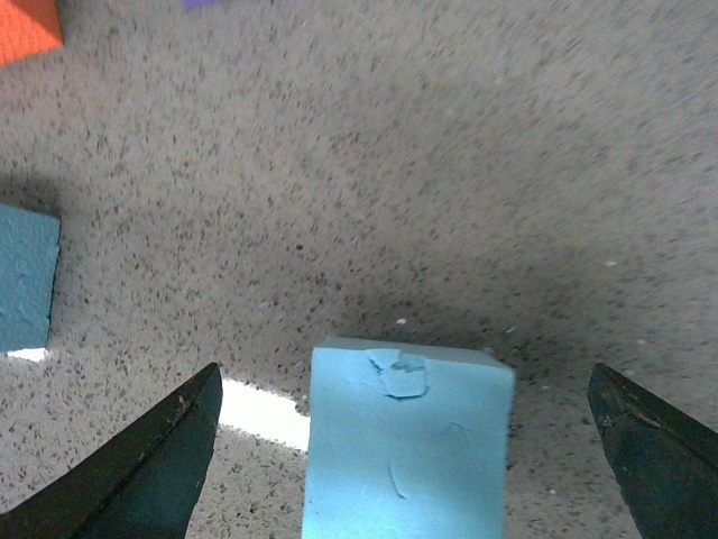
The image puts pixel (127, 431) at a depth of 7.5 cm.
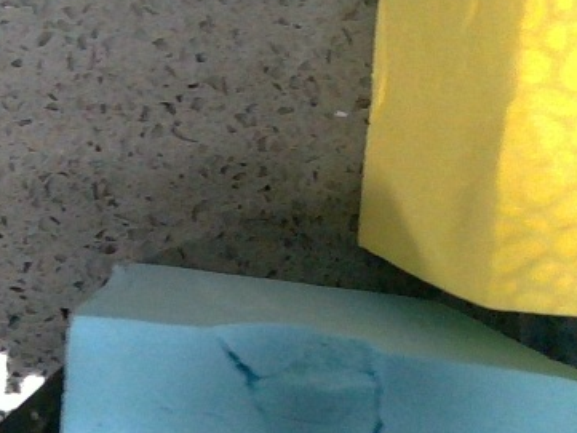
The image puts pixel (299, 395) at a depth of 6.6 cm.
